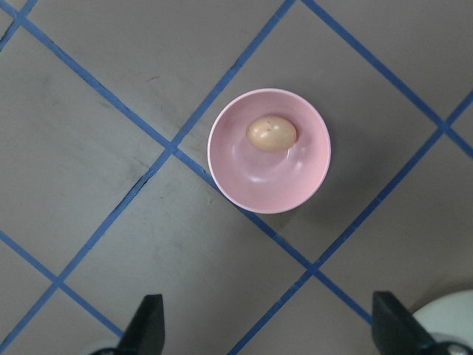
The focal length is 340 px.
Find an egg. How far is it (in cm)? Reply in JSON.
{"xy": [271, 133], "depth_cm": 37.0}
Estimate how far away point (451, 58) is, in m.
0.400
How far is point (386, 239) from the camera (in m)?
0.420
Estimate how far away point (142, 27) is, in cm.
40.1
